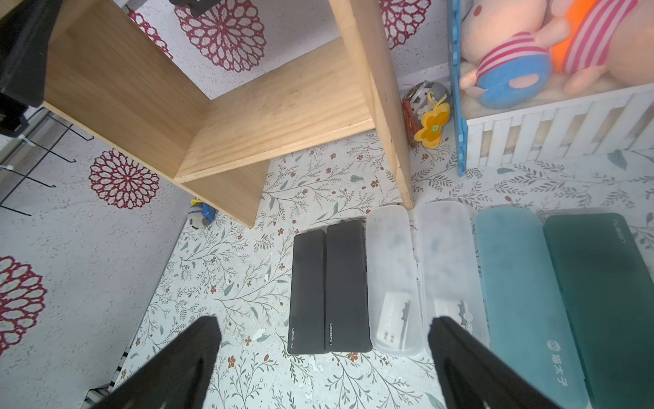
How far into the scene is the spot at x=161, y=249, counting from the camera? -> The estimated depth of the spot at x=161, y=249 from the camera is 75.4 centimeters.
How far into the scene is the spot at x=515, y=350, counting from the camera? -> The estimated depth of the spot at x=515, y=350 from the camera is 27.0 centimeters.
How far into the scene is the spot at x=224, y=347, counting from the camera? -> The estimated depth of the spot at x=224, y=347 from the camera is 46.0 centimeters.
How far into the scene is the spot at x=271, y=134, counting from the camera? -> The estimated depth of the spot at x=271, y=134 from the camera is 33.4 centimeters.
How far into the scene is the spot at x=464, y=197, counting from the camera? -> The estimated depth of the spot at x=464, y=197 from the camera is 38.1 centimeters.
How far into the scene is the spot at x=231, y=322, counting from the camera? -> The estimated depth of the spot at x=231, y=322 from the camera is 47.9 centimeters.
